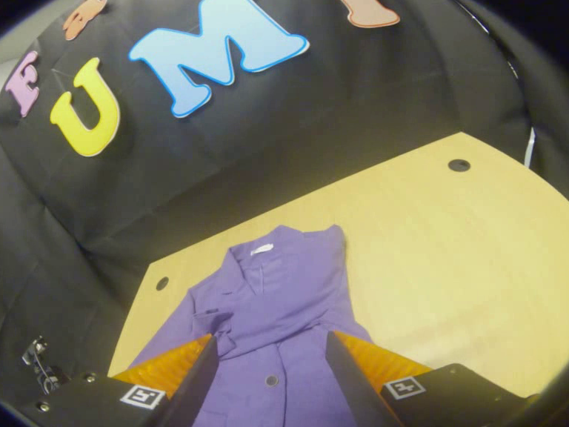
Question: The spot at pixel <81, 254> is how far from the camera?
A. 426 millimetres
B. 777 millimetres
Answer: B. 777 millimetres

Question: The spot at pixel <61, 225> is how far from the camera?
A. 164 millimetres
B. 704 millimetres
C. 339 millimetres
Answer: B. 704 millimetres

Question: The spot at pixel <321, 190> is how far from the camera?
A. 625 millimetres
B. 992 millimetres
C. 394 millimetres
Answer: A. 625 millimetres

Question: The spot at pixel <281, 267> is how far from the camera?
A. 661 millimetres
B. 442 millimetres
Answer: B. 442 millimetres

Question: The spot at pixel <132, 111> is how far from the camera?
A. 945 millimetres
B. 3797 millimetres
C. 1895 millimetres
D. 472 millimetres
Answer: D. 472 millimetres

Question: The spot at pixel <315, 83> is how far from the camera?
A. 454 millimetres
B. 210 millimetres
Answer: A. 454 millimetres

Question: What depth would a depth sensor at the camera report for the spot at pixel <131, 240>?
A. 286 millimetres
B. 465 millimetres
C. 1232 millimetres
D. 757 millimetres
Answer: D. 757 millimetres

